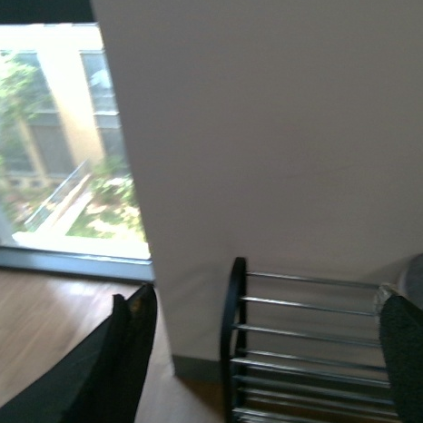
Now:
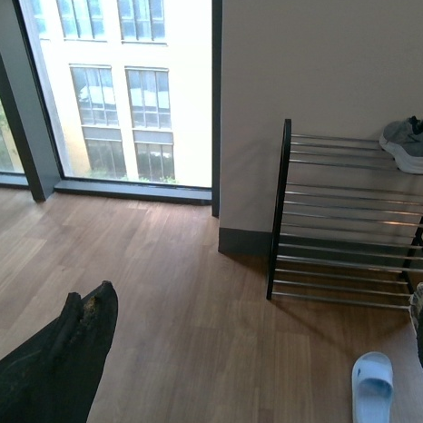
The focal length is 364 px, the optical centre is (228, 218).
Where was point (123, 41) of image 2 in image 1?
hidden
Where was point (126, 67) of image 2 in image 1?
hidden
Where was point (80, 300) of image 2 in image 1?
on the gripper
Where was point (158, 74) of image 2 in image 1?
hidden
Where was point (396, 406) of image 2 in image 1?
out of view
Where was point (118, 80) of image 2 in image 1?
hidden
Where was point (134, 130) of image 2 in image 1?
hidden
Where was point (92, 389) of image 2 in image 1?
on the gripper
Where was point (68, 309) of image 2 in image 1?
on the gripper
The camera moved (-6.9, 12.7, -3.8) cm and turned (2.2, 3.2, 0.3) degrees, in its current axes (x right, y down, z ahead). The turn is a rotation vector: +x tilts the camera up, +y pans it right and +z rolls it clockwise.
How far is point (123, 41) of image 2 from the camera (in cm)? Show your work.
Same point in image 1: hidden, so can't triangulate
Estimated depth ≈ 128.1 cm
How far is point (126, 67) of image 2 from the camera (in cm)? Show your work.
Same point in image 1: hidden, so can't triangulate
Estimated depth ≈ 133.6 cm
